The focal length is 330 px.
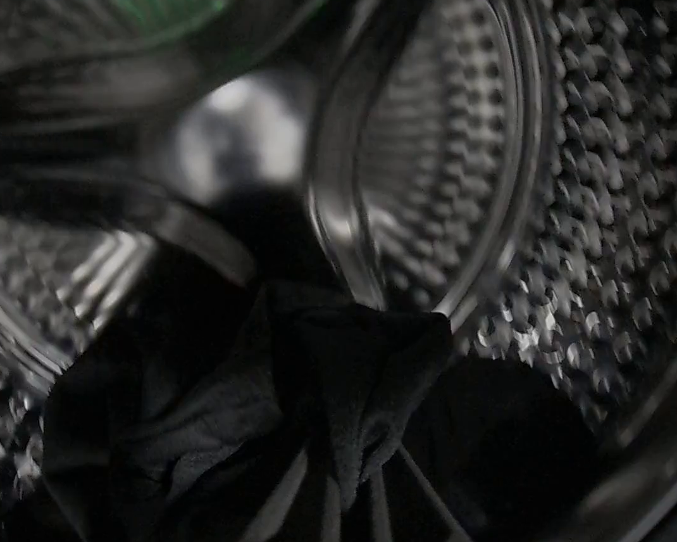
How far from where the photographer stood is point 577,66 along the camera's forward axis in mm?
181

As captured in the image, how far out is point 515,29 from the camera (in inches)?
8.03

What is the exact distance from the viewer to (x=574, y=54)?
17.8 cm

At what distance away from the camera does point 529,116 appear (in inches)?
9.39

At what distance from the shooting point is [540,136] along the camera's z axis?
0.785ft

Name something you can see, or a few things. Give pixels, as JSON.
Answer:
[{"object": "dark garment", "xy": [247, 413]}]

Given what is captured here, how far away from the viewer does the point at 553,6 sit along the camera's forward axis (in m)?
0.169

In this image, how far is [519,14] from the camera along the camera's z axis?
0.194 metres
